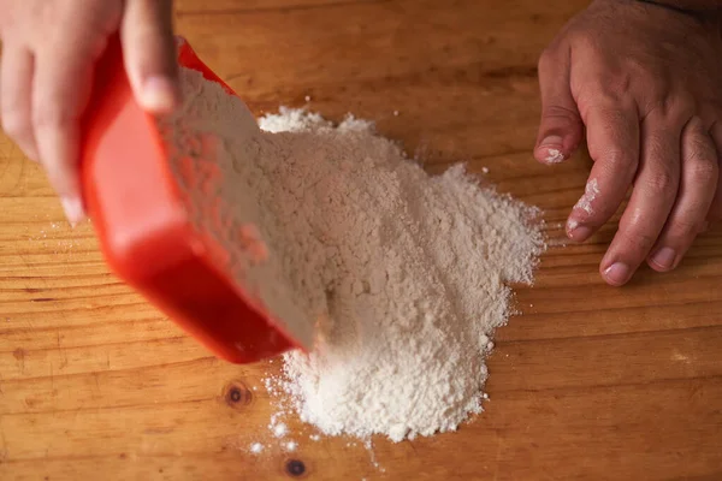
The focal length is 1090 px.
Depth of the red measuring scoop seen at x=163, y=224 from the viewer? approximately 45.6 centimetres
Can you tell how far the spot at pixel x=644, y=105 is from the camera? approximately 61.1 centimetres
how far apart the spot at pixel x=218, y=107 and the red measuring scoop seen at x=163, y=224 approximately 9.4 centimetres
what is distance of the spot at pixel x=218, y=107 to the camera approximately 52.8 centimetres
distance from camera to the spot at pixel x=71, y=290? approximately 59.1 centimetres
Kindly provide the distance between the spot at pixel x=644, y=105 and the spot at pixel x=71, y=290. approximately 33.3 centimetres
